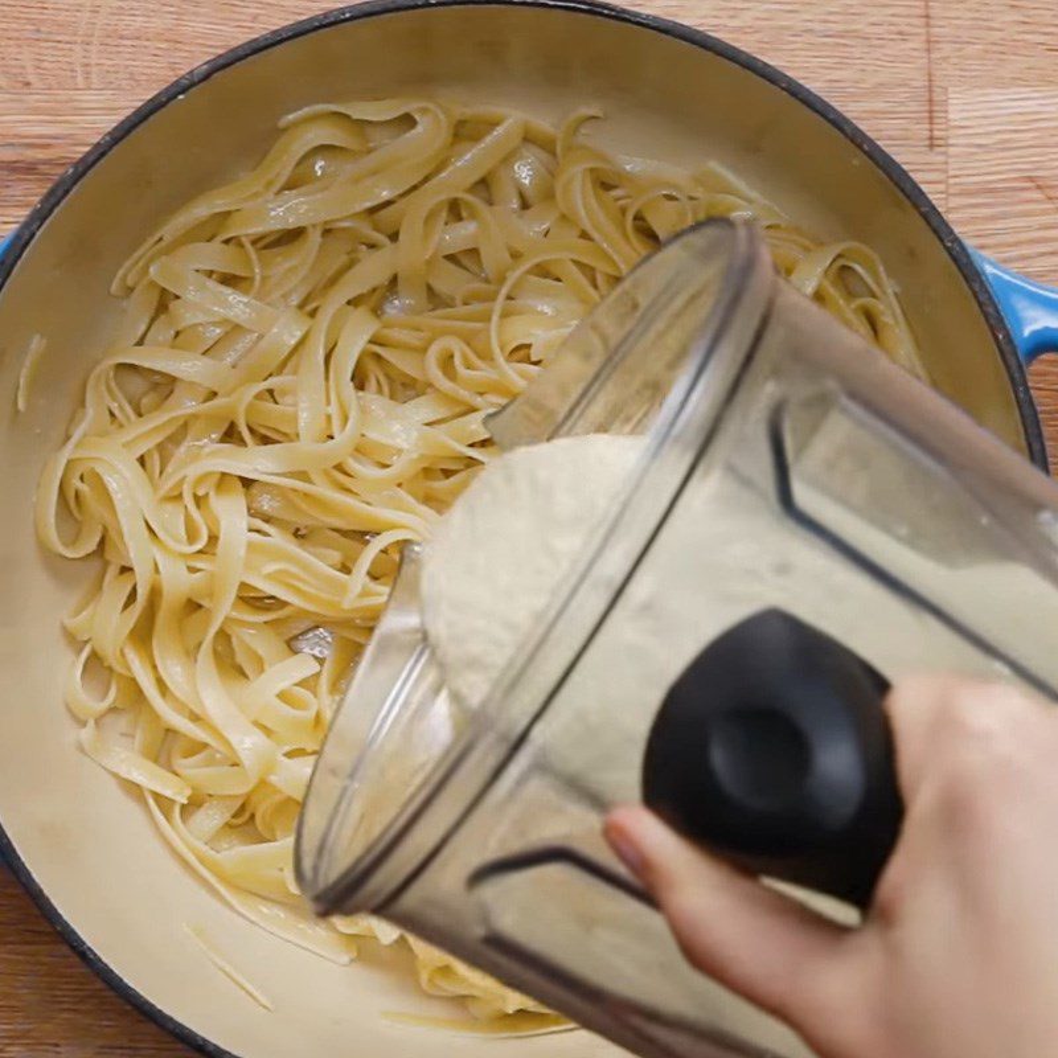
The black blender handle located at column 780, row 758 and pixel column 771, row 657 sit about 21 mm from each other.
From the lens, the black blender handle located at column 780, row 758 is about 385 mm away.
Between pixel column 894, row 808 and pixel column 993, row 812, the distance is 19 mm.
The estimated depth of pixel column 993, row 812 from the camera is 376 mm.
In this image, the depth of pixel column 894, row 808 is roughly 387 mm.
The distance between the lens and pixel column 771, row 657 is 397 mm.
